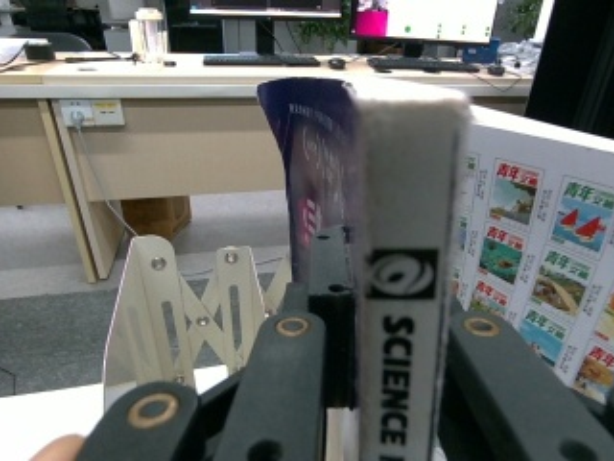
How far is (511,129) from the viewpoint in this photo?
19.4cm

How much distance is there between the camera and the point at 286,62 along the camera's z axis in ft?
5.29

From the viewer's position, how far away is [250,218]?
2.15 m

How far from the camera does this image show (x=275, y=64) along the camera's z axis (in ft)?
5.23

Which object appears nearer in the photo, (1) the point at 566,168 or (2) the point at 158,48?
(1) the point at 566,168

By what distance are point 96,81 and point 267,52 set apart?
76.0 centimetres

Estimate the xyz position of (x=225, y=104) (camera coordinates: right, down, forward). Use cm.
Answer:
(-26.8, -41.7, 139.6)

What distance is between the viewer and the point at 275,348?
0.07 meters

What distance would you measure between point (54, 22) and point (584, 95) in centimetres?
487.5

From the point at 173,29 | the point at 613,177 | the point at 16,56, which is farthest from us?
the point at 173,29

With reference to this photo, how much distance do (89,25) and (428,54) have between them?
12.517 ft

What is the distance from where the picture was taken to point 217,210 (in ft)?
7.31

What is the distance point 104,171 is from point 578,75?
60.13 inches

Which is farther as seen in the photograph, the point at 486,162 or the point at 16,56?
the point at 16,56

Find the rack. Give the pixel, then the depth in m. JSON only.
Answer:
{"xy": [175, 306], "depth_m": 0.305}

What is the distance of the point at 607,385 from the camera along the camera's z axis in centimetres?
18.6

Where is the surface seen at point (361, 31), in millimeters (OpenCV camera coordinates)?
(237, -854, 1773)

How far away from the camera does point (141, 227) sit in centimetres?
185.8
